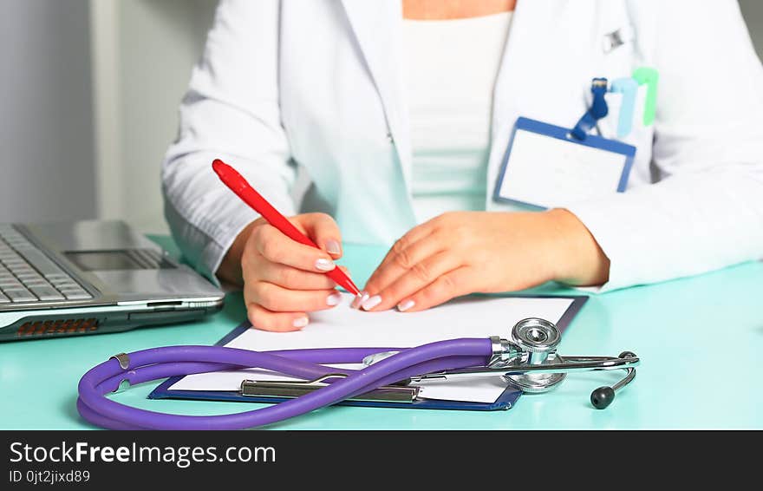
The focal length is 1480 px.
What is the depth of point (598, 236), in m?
1.174
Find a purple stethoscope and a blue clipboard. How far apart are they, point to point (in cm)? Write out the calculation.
Purple stethoscope: pixel (333, 382), depth ≈ 86.6 cm
Blue clipboard: pixel (419, 402), depth ≈ 87.2 cm
Gap across the image ≈ 5.2 cm
Depth gap = 87.2 − 86.6 = 0.6 cm
Total distance = √(gap across the image² + depth gap²) = √(5.2² + 0.6²) = 5.2 cm
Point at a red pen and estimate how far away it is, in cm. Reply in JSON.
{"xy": [272, 216], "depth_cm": 104.2}
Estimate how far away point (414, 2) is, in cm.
140.1
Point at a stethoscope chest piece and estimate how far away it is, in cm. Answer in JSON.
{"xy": [537, 354], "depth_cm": 88.4}
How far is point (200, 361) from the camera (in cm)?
91.6
